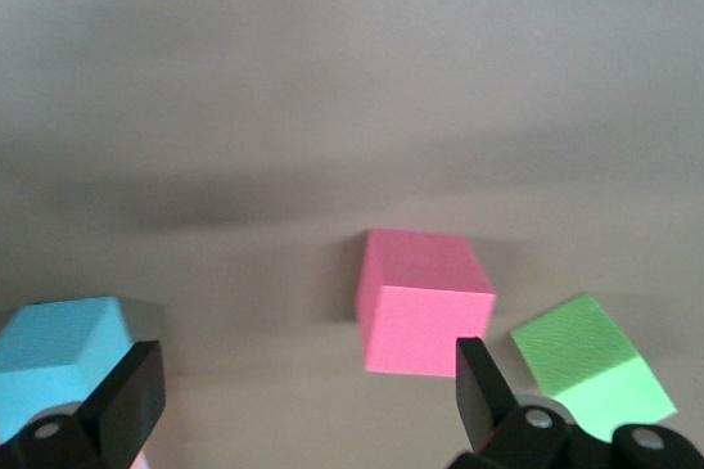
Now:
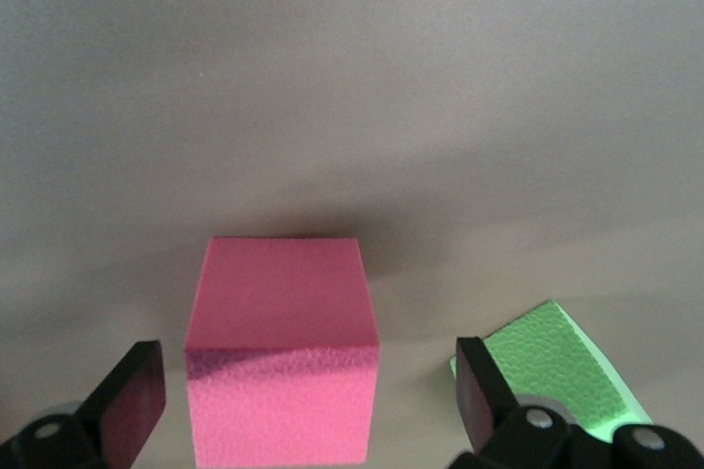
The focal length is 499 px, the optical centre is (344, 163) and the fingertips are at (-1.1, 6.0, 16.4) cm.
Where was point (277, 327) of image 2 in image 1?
[430, 278]
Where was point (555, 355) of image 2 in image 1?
[590, 327]
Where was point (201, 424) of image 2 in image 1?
[378, 337]
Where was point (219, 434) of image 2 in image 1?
[387, 346]
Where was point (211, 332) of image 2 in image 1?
[391, 275]
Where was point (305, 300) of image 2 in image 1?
[442, 266]
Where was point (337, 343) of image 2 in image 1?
[468, 289]
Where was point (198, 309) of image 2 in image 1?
[378, 264]
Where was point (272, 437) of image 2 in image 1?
[419, 351]
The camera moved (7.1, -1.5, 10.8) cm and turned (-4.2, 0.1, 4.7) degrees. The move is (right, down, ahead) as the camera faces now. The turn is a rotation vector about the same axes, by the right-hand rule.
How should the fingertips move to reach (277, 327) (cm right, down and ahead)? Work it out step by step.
Same point in image 1: (430, 278)
Lens distortion: small
Corrected for the turn = (430, 278) rotated by (4.2, -0.1, -4.7) degrees = (435, 233)
Shift in x = 435 - 277 = 158 px
Pixels from centre = 435 - 344 = 91 px
Depth = (focal length * move right - pixels from centre * move ahead) / shift = (499 * 7.1 - 91 * 10.8) / 158 = (3542.9 - 982.8) / 158 = 2560.1 / 158 = 16.2 cm
Right of the camera = (x - centre x) * depth / focal length = (277 - 344) * 16.2 / 499 = -2.2 cm
Down from the camera = (y - centre y) * depth / focal length = (327 - 163) * 16.2 / 499 = 5.3 cm
From the fingertips = (right, down, depth) - fingertips = (-2.2, 5.3, 16.2) - (-1.1, 6.0, 16.4) = (-1.1, -0.7, -0.2) cm
Would the fingertips close on that exact spot? yes
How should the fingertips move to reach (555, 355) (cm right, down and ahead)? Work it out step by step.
Same point in image 1: (590, 327)
Lens distortion: small
Corrected for the turn = (590, 327) rotated by (4.2, -0.1, -4.7) degrees = (595, 267)
Shift in y = 267 - 355 = -88 px
Pixels from centre = 267 - 163 = 104 px
Depth = (focal length * move down - pixels from centre * move ahead) / shift = (499 * (-1.5) - 104 * 10.8) / (-88) = (-748.5 - 1123.2) / (-88) = -1871.7 / (-88) = 21.3 cm
Right of the camera = (x - centre x) * depth / focal length = (555 - 344) * 21.3 / 499 = 9.0 cm
Down from the camera = (y - centre y) * depth / focal length = (355 - 163) * 21.3 / 499 = 8.2 cm
From the fingertips = (right, down, depth) - fingertips = (9.0, 8.2, 21.3) - (-1.1, 6.0, 16.4) = (10.1, 2.2, 4.9) cm
Would the fingertips close on that exact spot? no
